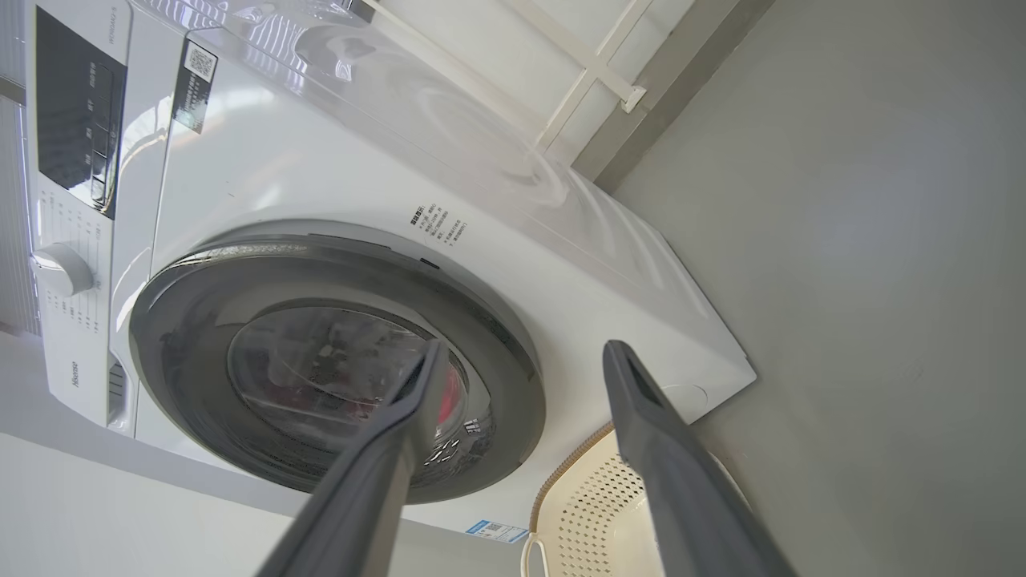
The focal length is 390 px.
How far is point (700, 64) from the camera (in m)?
0.968
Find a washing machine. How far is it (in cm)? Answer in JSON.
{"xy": [300, 217], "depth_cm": 36.2}
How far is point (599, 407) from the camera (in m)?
0.539
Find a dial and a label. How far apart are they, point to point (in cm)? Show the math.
Dial: at (69, 269), depth: about 37.8 cm
Label: at (197, 66), depth: about 28.5 cm
Offset across the image: about 25.3 cm
Depth offset = 37.8 - 28.5 = 9.3 cm
Total distance = sqrt(offset across the image^2 + depth offset^2) = sqrt(25.3^2 + 9.3^2) = 27.0 cm
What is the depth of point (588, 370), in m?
0.494
